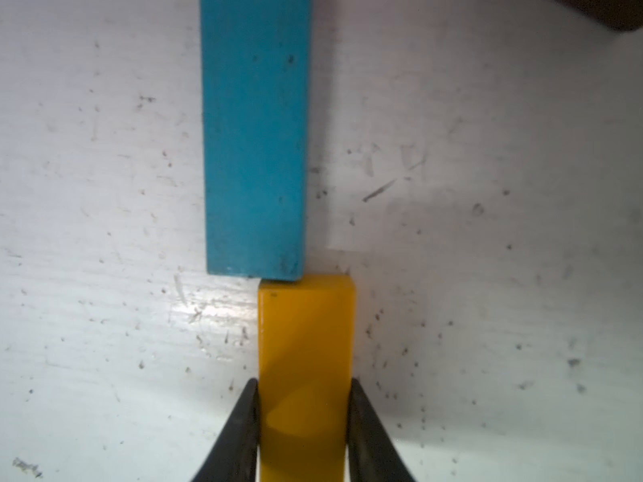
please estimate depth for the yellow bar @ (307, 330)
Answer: 8.1 centimetres
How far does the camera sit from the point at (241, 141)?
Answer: 7.5 centimetres
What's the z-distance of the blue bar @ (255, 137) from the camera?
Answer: 7.4 centimetres
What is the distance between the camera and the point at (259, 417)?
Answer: 8.5 centimetres
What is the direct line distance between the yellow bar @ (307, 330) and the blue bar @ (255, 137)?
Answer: 5.4 centimetres
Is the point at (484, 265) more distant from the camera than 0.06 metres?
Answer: yes
